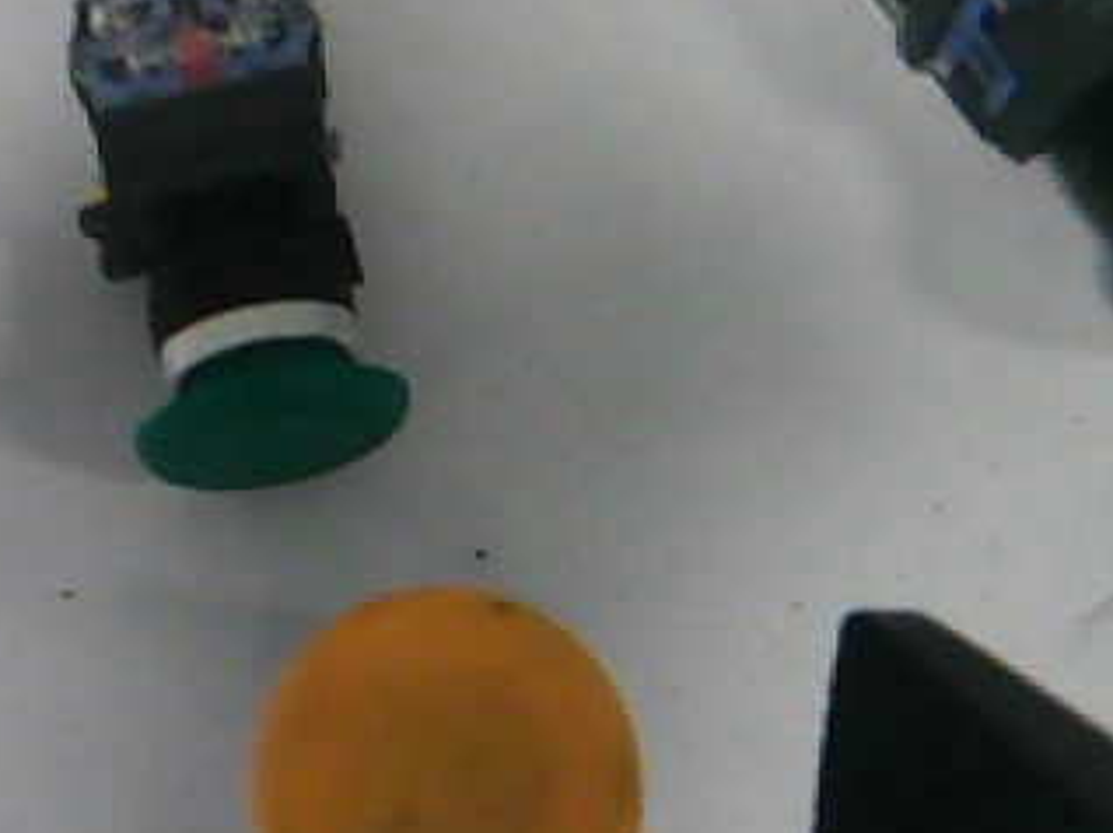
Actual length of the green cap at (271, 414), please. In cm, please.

3.8

